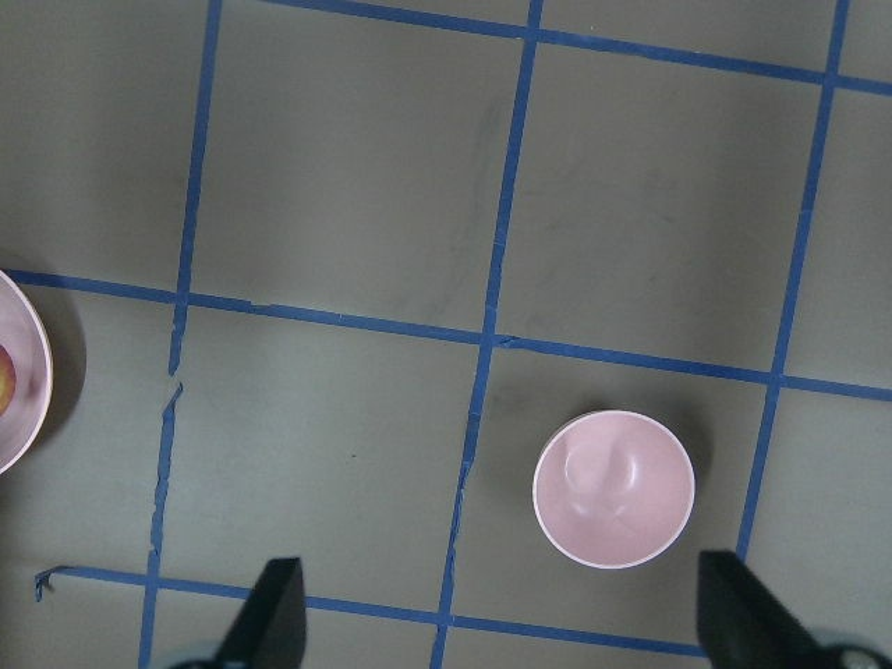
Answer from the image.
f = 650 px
whats the distance to the small pink bowl near (x=615, y=474) from the gripper fingers
1. 0.392 m
2. 0.248 m
3. 0.975 m
4. 0.618 m
Answer: 1
